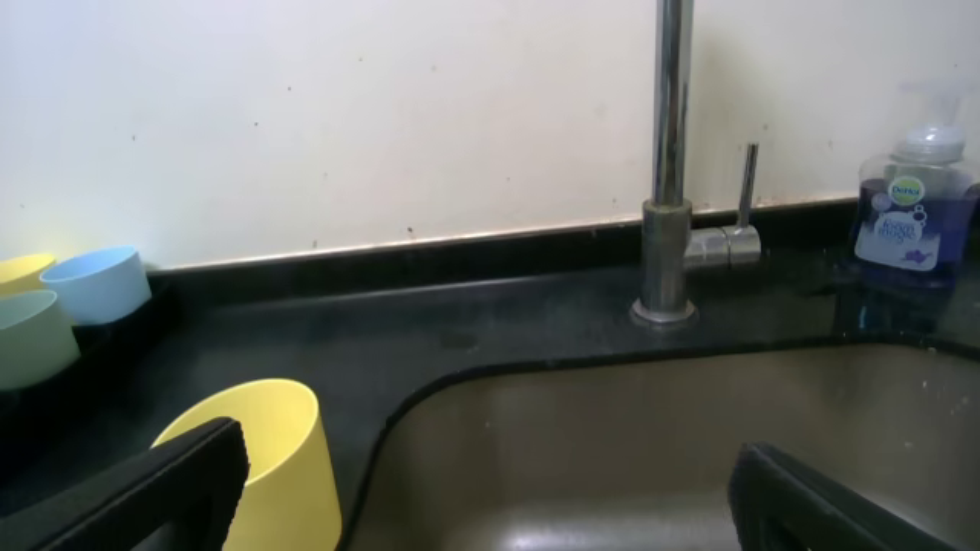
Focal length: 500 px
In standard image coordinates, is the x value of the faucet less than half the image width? no
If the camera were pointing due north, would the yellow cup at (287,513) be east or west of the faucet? west
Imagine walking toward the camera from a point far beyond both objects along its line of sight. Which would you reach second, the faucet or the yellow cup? the yellow cup
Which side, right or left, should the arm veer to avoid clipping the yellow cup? right
